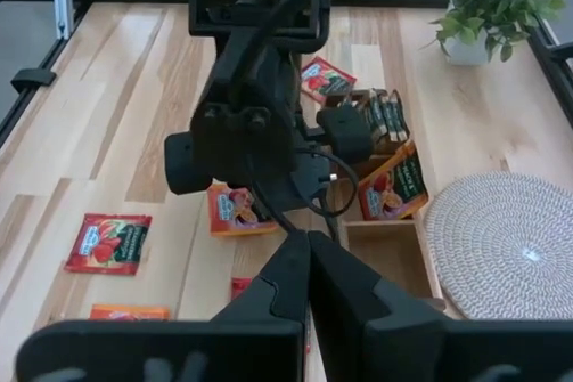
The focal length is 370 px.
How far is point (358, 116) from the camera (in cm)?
34.0
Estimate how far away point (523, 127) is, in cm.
46.3
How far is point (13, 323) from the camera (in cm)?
34.1
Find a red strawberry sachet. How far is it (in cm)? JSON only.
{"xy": [106, 249], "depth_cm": 37.9}
